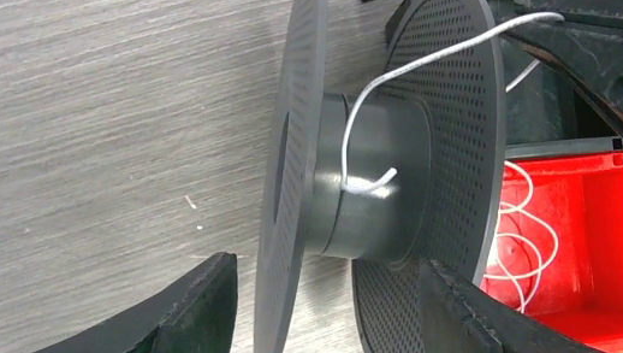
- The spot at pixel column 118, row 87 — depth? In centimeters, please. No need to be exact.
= 35
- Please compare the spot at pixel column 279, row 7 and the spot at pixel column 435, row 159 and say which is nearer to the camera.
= spot at pixel column 435, row 159
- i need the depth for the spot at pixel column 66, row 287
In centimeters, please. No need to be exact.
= 33
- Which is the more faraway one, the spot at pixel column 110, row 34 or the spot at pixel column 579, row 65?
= spot at pixel column 110, row 34
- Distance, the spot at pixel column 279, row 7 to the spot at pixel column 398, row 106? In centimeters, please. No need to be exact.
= 17
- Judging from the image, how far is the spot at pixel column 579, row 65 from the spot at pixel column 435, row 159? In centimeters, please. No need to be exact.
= 8
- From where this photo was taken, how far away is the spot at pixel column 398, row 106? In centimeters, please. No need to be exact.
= 23
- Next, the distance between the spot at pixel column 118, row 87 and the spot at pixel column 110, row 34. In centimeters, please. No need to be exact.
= 3
